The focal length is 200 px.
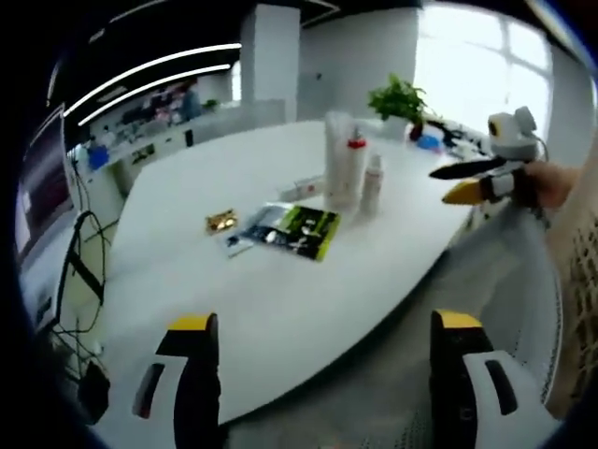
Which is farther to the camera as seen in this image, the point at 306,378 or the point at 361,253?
the point at 361,253

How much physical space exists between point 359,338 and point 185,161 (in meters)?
0.874

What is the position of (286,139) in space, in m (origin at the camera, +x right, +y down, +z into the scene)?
(-0.142, -0.400, 0.811)

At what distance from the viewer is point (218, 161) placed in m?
0.623

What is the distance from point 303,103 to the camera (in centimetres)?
300.4

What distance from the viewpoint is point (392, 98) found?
869 mm

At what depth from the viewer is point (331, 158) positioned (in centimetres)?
32.2

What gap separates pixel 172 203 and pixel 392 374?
1.861 ft

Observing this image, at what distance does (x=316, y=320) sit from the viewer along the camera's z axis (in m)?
0.215

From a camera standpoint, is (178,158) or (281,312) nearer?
(281,312)

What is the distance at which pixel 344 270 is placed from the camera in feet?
0.896

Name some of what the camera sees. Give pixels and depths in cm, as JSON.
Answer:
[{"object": "small tube", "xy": [301, 187], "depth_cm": 40.7}, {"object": "white table", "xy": [187, 281], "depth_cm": 24.3}]

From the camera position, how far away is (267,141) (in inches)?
31.26

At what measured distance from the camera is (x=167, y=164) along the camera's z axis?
2.208 ft

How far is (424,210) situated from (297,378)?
40.6cm

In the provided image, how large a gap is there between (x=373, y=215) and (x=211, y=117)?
1.266 metres

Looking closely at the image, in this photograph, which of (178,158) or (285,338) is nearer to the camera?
(285,338)

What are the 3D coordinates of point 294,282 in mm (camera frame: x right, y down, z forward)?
(-31, 69, 257)
